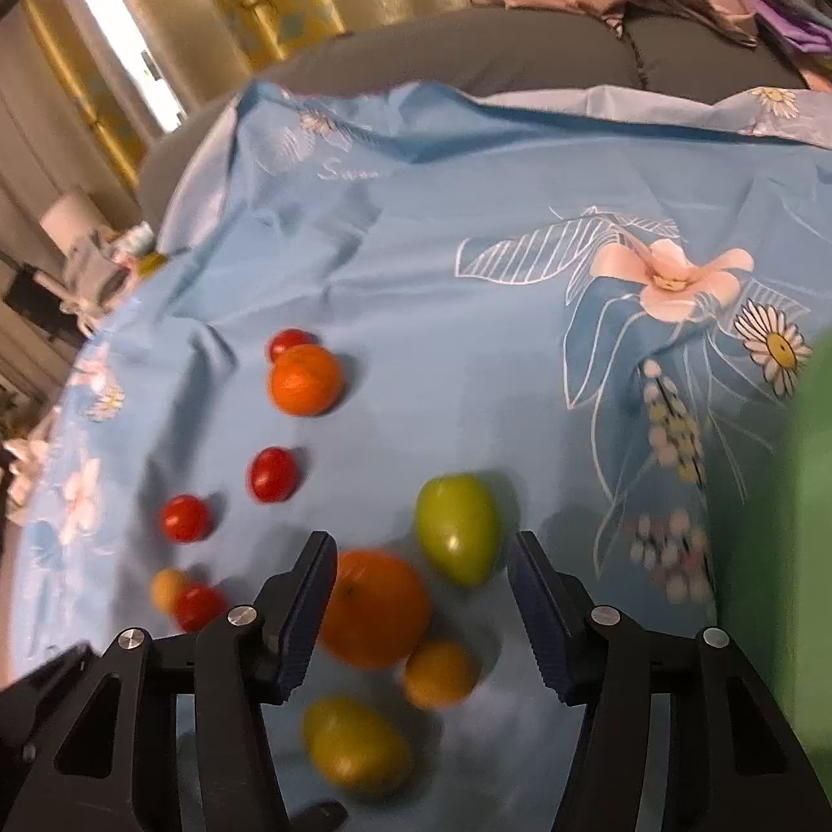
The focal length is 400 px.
<question>Depth from the camera, the tomato at 271,471 as reference: is the large orange at 378,607 farther or closer?
A) closer B) farther</question>
<answer>A</answer>
<question>Is the green fruit at 457,517 narrow enough for a parallel gripper with a 0.06 meters stroke?
A) No B) Yes</question>
<answer>B</answer>
<question>In the camera's frame, what displacement brings the green fruit at 457,517 to where the tomato at 271,471 is? Give left/right, up/down and forward/back.
A) left 0.087 meters; up 0.012 meters; forward 0.048 meters B) right 0.087 meters; up 0.012 meters; forward 0.048 meters</question>
<answer>A</answer>
<question>In the camera's frame, what displacement brings the large orange at 378,607 to where the small yellow fruit at 439,676 is? Give left/right, up/down and forward/back.
A) right 0.020 meters; up 0.025 meters; back 0.004 meters B) left 0.020 meters; down 0.025 meters; back 0.004 meters C) right 0.020 meters; down 0.025 meters; back 0.004 meters D) left 0.020 meters; up 0.025 meters; back 0.004 meters</question>
<answer>C</answer>
